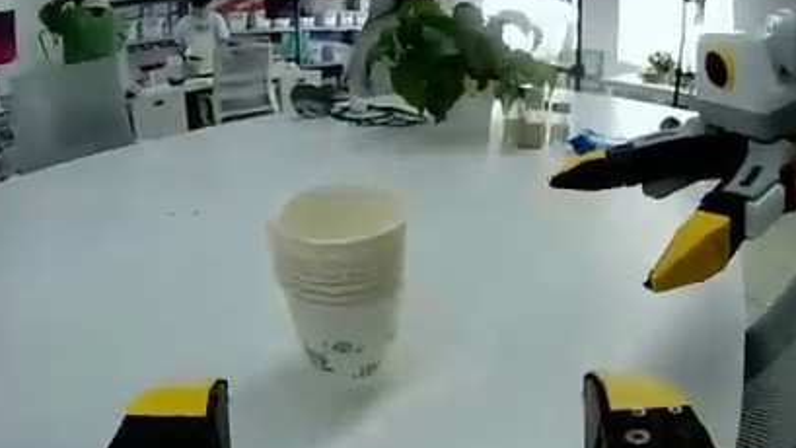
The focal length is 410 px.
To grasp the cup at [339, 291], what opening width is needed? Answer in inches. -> 2.5 in
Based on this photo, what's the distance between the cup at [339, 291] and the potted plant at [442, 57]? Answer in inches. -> 24.7 in
